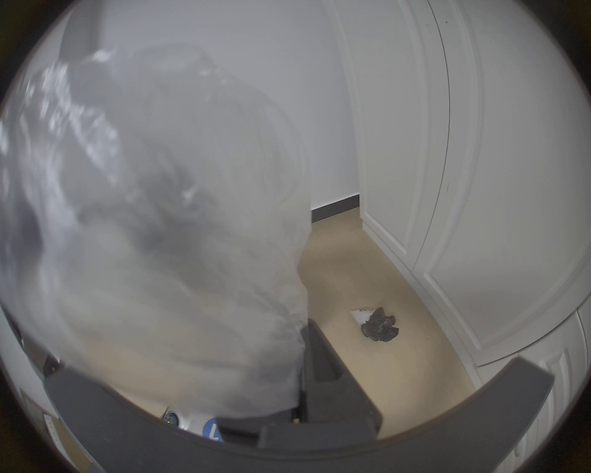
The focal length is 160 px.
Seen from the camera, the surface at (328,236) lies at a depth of 89.2 centimetres.
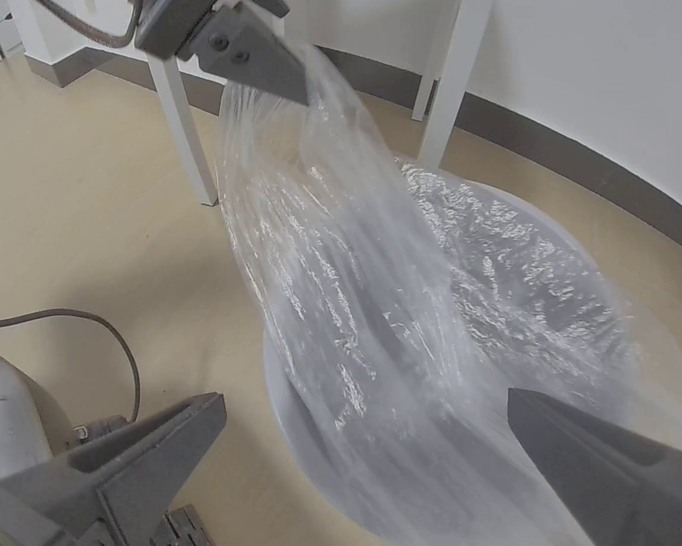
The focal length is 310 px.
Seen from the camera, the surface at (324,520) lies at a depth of 28.8 centimetres.
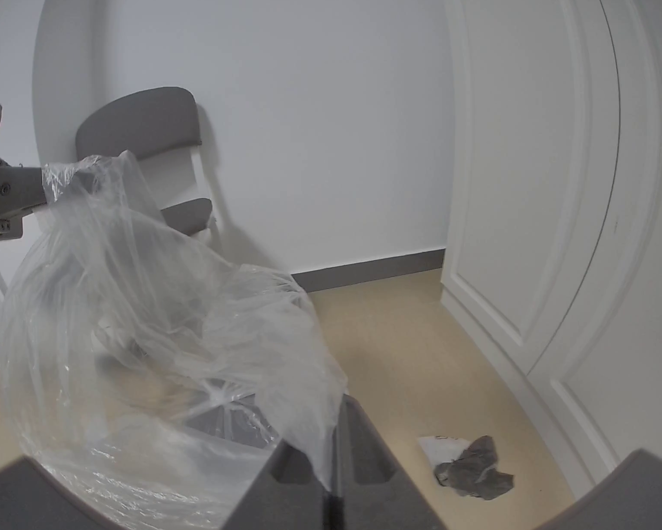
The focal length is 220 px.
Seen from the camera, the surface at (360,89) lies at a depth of 58.4 centimetres.
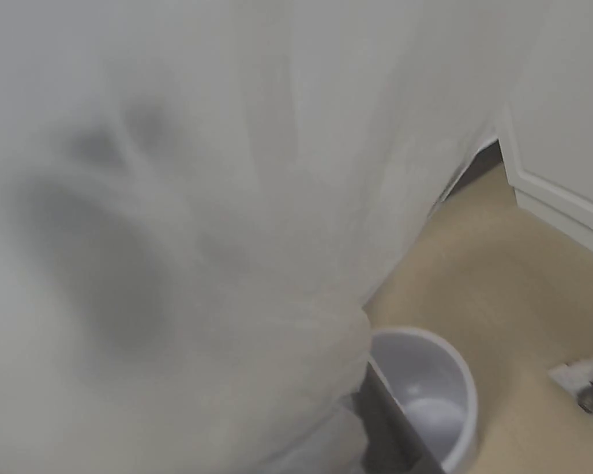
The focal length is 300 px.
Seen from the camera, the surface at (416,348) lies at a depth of 39.2 centimetres.
